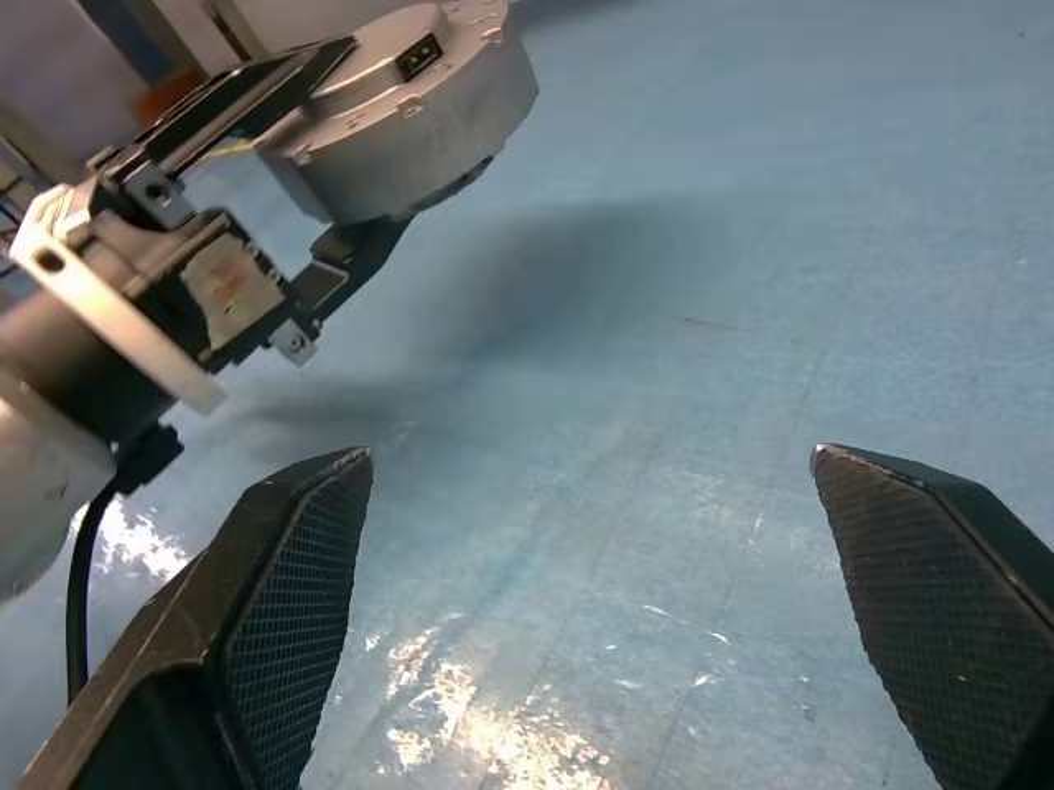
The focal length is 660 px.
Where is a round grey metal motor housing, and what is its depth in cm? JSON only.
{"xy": [422, 106], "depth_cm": 16.3}
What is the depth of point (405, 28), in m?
0.18
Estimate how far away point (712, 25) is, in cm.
36.0
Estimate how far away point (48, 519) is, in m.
0.16
